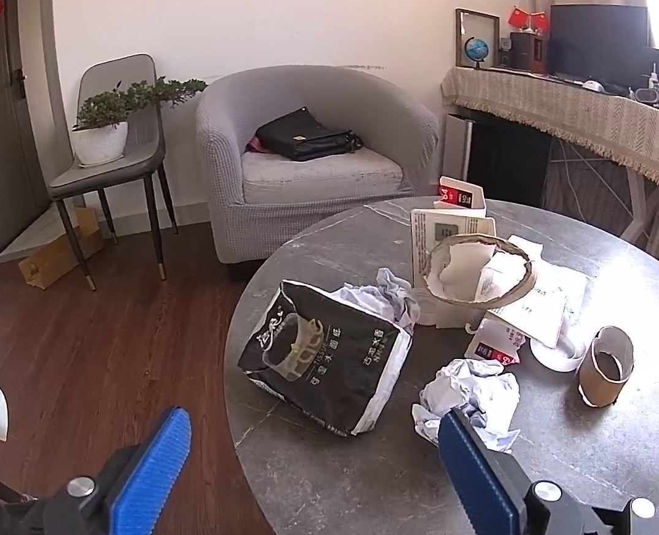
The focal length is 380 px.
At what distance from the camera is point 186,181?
156.5 cm

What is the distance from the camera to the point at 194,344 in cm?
97.8

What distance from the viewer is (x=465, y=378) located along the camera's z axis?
150mm

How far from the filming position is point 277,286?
28.0 centimetres

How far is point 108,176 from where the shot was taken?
104.9 centimetres

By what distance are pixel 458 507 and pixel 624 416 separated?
0.127 m

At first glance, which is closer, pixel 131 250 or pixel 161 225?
pixel 131 250

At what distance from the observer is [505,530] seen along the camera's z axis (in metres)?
0.059

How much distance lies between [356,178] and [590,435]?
3.264 feet

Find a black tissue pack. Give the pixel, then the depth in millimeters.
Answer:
(324, 349), 173 millimeters

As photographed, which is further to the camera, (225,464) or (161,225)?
(161,225)

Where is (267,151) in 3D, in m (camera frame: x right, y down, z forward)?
(-0.216, -0.418, 1.303)

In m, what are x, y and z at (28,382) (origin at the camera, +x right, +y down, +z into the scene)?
(-0.888, 0.310, 0.815)

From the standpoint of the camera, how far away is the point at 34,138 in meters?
1.972

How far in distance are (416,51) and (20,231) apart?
250.0cm

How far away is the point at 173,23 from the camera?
122.0 cm

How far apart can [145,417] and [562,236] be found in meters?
0.878

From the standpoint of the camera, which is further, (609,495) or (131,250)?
(131,250)
